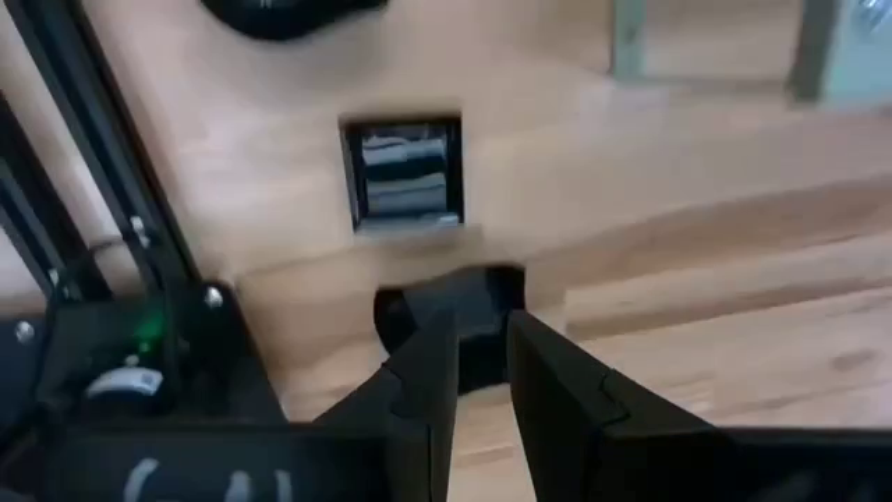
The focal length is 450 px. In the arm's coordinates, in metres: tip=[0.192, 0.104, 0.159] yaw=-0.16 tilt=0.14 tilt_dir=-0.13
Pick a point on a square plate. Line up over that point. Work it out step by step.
Square plate: at (406, 170)
Spot straight below the gripper: (428, 195)
Offset right in the image ~ -0.012 m
Offset up in the image ~ 0.014 m
Image right, in the arm's axes = (cos(yaw), sin(yaw)) = (cos(-0.16), sin(-0.16)) = (0.987, -0.159)
Image up, in the arm's axes = (-sin(yaw), cos(yaw)) = (0.159, 0.987)
Move = offset right * image right + offset up * image up = -0.012 * (0.987, -0.159) + 0.014 * (0.159, 0.987) = (-0.010, 0.016) m
New position = tip + move = (0.192, 0.104) + (-0.010, 0.016) = (0.182, 0.120) m
Length of the move = sqrt((-0.010)**2 + 0.016**2) = 0.019 m
Already lined up (within 0.02 m)? 0.019 < 0.02, so yes
